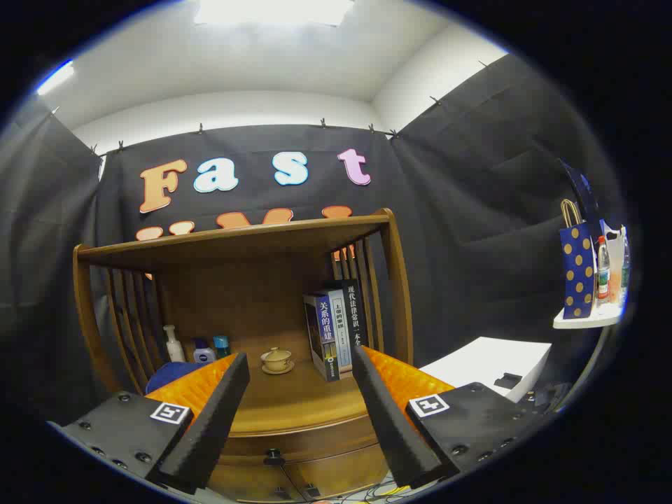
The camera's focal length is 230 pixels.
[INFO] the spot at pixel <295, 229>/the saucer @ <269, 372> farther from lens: saucer @ <269, 372>
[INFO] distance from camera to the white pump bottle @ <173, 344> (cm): 50.0
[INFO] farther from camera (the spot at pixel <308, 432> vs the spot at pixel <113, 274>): spot at pixel <113, 274>
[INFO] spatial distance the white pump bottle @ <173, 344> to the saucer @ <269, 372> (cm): 30.5
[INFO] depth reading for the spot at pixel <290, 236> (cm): 43.3
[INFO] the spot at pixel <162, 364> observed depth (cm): 42.8
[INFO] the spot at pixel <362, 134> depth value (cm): 166.3
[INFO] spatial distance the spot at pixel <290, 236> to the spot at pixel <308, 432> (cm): 43.4
